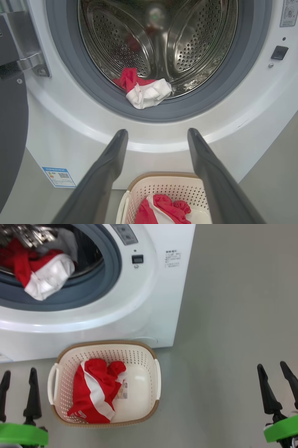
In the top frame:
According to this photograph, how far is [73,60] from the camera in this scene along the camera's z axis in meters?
0.260

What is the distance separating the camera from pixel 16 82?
0.219 metres

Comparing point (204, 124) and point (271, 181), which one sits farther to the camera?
point (271, 181)

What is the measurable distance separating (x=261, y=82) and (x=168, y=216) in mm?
353

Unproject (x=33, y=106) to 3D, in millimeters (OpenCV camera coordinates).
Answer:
(-218, -10, 293)

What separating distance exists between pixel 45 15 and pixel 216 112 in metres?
0.338

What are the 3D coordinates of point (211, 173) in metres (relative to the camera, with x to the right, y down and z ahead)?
(0.029, 0.028, 0.066)

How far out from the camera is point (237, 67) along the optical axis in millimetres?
258

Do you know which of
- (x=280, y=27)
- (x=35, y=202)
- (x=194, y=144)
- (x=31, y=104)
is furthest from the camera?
(x=35, y=202)

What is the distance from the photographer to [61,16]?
0.224 meters

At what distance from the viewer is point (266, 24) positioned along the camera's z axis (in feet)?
0.716

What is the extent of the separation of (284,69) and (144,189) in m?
0.429

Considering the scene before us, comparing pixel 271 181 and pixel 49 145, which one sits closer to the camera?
pixel 49 145

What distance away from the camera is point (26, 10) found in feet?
0.708

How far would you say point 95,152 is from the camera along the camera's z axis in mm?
365

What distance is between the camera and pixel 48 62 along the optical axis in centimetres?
26.3

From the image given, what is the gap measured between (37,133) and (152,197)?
1.093 feet

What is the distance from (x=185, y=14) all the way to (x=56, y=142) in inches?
21.14

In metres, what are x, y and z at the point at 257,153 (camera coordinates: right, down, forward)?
(0.284, 0.108, 0.366)

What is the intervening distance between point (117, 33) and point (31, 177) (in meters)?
0.595

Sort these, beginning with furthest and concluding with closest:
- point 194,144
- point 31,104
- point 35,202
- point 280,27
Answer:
point 35,202, point 31,104, point 280,27, point 194,144

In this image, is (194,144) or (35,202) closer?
(194,144)

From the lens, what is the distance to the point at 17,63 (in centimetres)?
22.0
